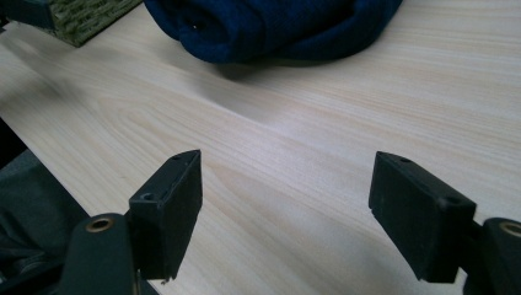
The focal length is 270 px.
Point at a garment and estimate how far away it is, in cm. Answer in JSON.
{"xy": [277, 28], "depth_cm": 16.9}
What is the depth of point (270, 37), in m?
0.171
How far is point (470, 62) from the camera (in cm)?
15.7
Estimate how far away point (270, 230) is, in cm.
13.1
